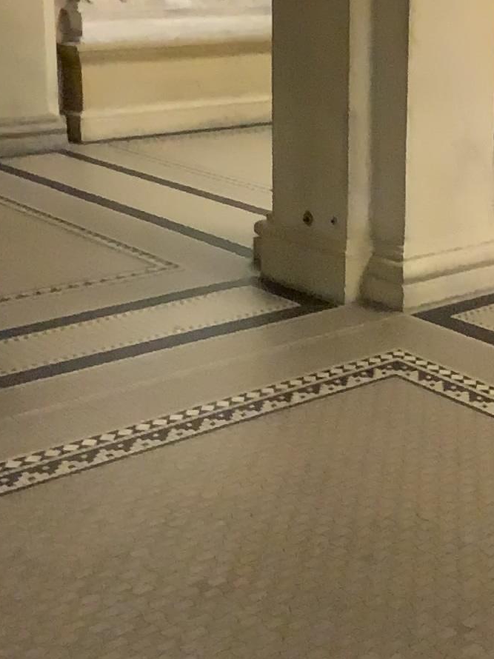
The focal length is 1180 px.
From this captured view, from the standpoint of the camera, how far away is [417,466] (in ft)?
11.7

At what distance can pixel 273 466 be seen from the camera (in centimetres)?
357

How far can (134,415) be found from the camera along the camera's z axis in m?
3.91

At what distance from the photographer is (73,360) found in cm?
440

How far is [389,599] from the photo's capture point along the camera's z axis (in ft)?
9.39

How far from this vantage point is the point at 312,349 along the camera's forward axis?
4.48 metres

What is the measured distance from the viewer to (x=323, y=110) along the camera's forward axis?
4.89 metres

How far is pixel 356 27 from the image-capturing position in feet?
15.6
